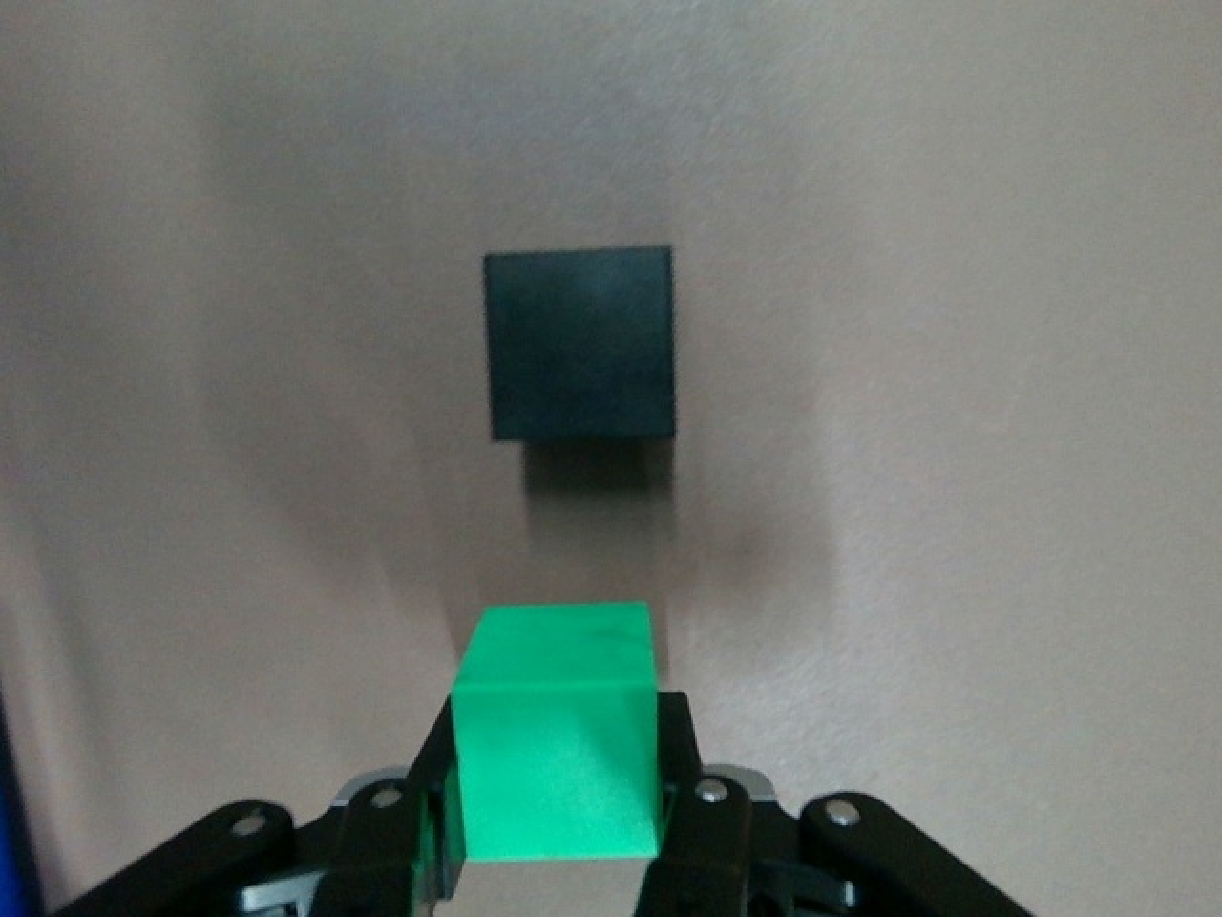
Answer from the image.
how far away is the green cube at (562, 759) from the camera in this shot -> 12.3cm
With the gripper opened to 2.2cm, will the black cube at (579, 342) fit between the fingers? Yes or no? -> no
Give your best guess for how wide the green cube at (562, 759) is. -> 3.4cm
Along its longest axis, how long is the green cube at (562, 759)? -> 5.1cm
